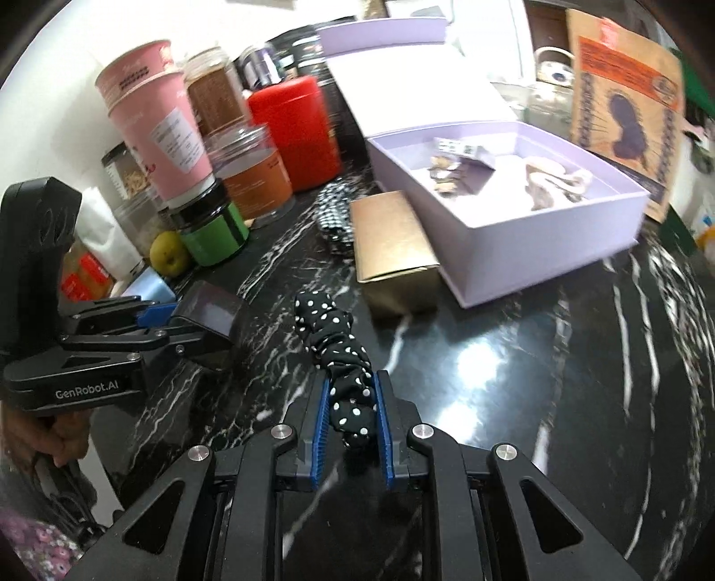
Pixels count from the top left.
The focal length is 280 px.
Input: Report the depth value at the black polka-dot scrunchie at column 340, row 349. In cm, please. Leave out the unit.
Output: 12.5
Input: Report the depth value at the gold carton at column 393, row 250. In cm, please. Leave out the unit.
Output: 15.8
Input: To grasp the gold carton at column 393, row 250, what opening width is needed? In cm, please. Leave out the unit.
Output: 4.6
